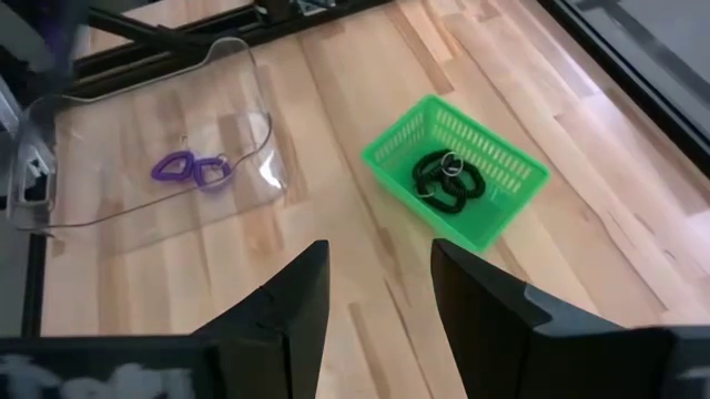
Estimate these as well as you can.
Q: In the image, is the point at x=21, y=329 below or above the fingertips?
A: Below
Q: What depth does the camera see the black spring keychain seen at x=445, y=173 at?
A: 15.5 in
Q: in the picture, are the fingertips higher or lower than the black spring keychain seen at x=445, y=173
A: Lower
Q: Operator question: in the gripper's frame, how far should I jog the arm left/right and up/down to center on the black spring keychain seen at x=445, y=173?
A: Right 3.5 in; down 2.3 in
